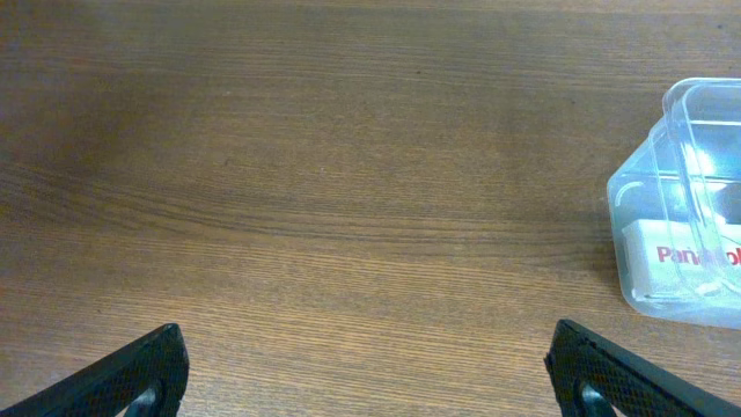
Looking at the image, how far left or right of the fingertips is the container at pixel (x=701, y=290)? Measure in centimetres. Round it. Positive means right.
21

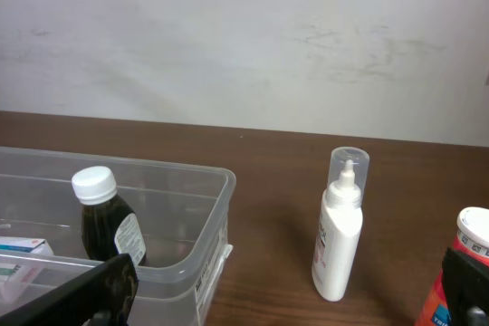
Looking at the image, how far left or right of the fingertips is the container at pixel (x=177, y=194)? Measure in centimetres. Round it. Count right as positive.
-10

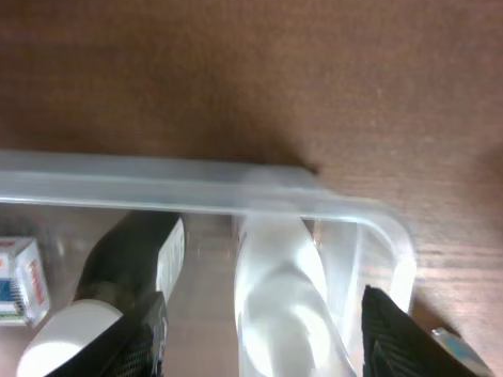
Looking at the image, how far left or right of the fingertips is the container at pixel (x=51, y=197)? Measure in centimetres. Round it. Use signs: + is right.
-6

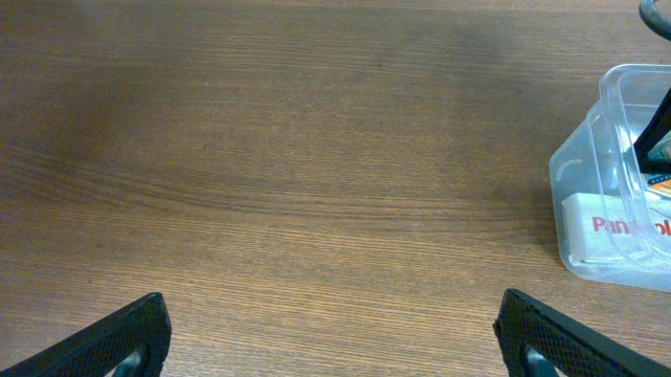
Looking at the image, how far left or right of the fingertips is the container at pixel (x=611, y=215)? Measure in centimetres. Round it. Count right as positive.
21

